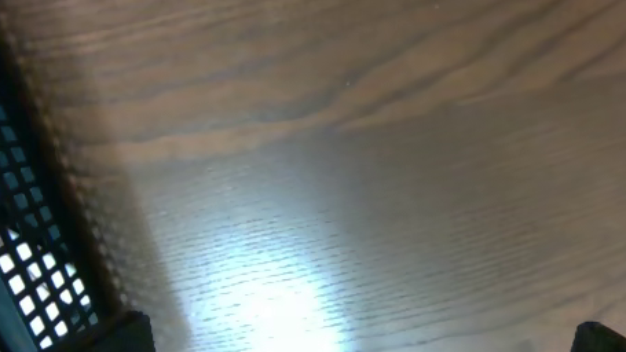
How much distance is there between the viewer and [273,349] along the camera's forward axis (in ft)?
1.057

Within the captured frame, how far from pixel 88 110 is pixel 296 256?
159 millimetres

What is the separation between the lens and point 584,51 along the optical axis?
0.263m

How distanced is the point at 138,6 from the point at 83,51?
0.044 m

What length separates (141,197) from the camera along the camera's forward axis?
30.1 centimetres

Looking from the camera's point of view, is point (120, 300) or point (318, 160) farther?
point (120, 300)

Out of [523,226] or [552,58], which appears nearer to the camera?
[552,58]

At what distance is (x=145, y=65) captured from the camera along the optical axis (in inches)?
11.08

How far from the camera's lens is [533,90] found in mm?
270

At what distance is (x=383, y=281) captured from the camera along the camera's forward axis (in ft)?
1.003

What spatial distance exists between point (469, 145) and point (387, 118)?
0.057 meters

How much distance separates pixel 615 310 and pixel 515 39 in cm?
21.0

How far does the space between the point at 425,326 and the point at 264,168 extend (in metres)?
0.160

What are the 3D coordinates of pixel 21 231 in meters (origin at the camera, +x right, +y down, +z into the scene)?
(-0.161, 0.031, 0.262)

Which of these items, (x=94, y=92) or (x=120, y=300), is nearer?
(x=94, y=92)

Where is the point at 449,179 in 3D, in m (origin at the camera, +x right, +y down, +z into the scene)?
(0.090, 0.002, 0.287)

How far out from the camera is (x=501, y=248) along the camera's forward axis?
0.969 feet

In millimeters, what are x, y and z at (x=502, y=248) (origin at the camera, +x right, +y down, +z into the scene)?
(131, 50, 295)

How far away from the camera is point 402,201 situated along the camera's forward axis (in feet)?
0.957

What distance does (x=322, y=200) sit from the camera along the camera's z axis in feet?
0.967

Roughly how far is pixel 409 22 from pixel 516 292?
19.9 centimetres
